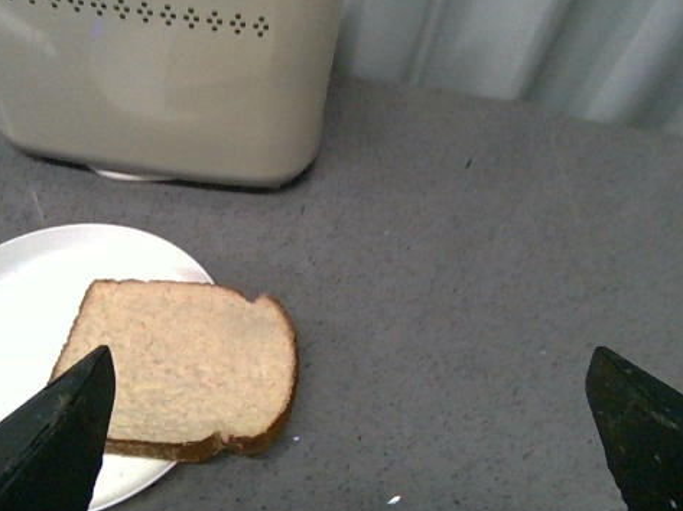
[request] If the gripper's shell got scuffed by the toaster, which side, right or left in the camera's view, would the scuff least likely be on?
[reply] right
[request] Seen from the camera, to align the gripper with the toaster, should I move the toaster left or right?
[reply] right
